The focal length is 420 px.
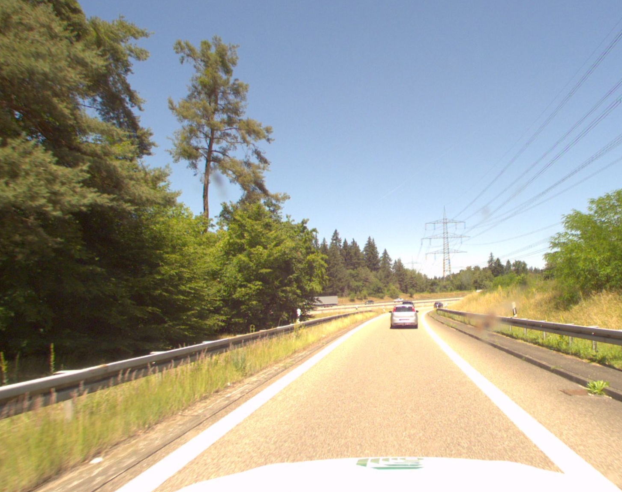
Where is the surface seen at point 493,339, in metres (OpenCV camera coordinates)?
(6.99, 3.45, 14.63)

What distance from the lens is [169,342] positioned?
14.5 meters

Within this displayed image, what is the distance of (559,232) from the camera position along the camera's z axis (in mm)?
20976

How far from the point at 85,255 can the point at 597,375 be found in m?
12.5

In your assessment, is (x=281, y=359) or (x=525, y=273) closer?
(x=281, y=359)

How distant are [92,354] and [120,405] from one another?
7684 millimetres

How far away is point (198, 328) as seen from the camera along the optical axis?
54.7 feet

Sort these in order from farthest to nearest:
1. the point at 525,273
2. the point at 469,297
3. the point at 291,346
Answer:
the point at 469,297
the point at 525,273
the point at 291,346

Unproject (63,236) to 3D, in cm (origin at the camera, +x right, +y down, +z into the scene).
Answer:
(-582, -12, 1144)

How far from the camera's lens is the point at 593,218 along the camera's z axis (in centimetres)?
1859

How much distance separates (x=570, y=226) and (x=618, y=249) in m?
4.64

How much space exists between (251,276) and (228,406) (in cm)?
1665

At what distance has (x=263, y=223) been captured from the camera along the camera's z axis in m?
22.5

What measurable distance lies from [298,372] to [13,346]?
23.2ft

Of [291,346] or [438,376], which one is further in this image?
[291,346]

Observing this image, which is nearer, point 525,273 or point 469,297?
point 525,273

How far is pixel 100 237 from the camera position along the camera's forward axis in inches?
576

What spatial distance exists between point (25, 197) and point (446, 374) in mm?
8040

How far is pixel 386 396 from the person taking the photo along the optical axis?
6501mm

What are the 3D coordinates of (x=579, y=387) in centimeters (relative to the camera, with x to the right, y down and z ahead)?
(479, 244, 646)

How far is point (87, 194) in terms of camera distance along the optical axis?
1005cm

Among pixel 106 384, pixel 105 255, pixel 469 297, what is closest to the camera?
pixel 106 384

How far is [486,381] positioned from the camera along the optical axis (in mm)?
7647
